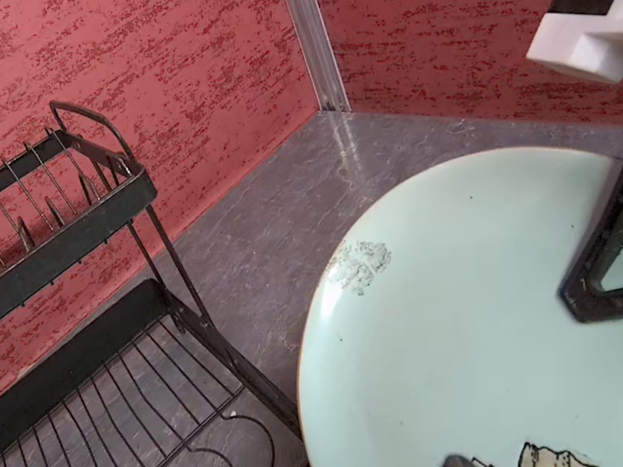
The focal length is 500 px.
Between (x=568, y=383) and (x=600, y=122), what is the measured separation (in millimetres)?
522

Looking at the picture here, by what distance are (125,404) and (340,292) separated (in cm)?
26.5

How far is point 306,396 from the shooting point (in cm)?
29.7

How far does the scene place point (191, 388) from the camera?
0.45 m

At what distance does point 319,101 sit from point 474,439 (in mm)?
703

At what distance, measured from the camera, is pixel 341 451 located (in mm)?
281

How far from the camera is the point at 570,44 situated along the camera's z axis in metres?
0.24

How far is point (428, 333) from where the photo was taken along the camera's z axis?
0.937ft

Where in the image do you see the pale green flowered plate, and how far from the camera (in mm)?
(559,414), 239 mm

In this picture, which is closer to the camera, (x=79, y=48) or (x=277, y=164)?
(x=79, y=48)

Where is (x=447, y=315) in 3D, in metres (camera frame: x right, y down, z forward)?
(0.064, 0.038, 0.282)

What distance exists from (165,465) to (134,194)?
0.24 m

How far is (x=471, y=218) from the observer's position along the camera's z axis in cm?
27.9

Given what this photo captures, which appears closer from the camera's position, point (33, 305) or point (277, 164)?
point (33, 305)

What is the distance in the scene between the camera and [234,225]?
66.8cm

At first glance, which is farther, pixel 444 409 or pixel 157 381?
pixel 157 381

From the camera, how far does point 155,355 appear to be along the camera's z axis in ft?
1.61

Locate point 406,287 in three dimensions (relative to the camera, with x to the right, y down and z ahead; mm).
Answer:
(47, 27, 297)
